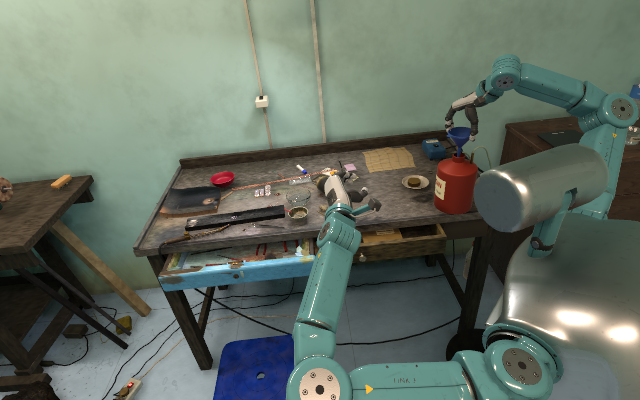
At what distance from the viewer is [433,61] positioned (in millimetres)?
1503

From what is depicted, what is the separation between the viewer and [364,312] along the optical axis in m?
1.823

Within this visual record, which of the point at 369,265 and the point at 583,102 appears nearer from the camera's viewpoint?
the point at 583,102

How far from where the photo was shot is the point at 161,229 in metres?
1.276

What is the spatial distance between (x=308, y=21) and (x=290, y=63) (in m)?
0.173

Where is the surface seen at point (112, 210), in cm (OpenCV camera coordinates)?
(-104.2, 5.3, 179.7)

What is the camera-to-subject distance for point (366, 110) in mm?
1600

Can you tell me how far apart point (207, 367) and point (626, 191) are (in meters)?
1.913

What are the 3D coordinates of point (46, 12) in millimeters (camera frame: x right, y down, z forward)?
(-1008, -691, 1318)

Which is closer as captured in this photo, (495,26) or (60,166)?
(495,26)

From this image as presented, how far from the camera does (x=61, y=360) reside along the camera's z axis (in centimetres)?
174.7

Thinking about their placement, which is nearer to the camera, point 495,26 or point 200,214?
point 200,214

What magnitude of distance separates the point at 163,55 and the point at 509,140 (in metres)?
1.561

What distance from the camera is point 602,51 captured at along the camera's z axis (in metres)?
1.526

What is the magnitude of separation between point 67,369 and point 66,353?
0.105 metres

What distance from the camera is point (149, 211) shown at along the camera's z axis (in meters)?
1.815

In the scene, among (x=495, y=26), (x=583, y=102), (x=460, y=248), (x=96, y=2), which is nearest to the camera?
(x=583, y=102)

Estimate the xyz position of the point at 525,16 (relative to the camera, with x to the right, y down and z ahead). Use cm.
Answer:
(82.2, -73.4, 143.1)

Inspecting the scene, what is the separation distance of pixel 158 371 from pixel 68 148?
1093 millimetres

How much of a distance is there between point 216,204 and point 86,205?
2.865ft

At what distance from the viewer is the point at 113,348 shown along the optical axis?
1.778 meters

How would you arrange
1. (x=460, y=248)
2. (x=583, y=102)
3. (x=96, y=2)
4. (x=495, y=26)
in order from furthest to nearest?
(x=460, y=248), (x=495, y=26), (x=96, y=2), (x=583, y=102)

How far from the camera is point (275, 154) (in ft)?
5.410
